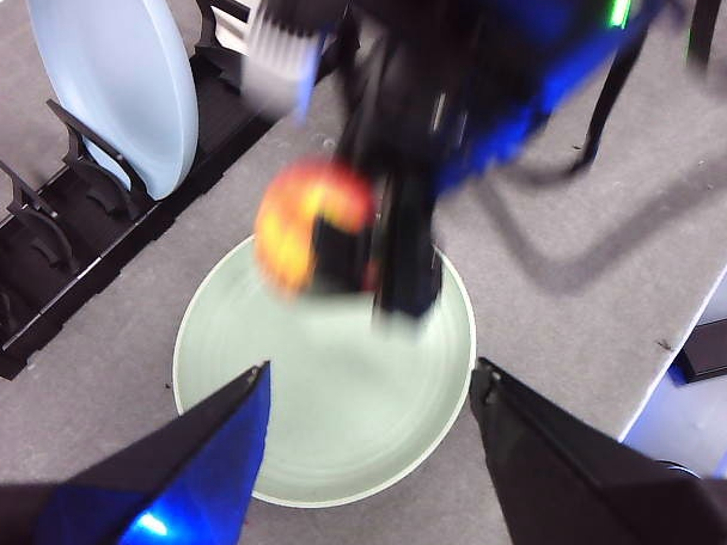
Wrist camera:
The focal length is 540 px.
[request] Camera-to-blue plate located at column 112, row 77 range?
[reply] The depth is 424 millimetres.
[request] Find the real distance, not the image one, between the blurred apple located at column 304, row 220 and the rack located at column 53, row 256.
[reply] 317 millimetres or so.
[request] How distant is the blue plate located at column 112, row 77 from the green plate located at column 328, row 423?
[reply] That's roughly 310 millimetres.
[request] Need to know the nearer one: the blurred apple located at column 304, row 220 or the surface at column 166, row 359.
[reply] The blurred apple located at column 304, row 220, it seems.
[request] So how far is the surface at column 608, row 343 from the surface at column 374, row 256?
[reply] It's about 201 millimetres.
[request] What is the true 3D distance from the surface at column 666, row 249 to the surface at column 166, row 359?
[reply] Just about 356 millimetres.
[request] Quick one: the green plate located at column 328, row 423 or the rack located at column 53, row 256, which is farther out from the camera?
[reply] The more distant is the rack.
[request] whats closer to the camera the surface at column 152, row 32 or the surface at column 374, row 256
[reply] The closer one is the surface at column 374, row 256.
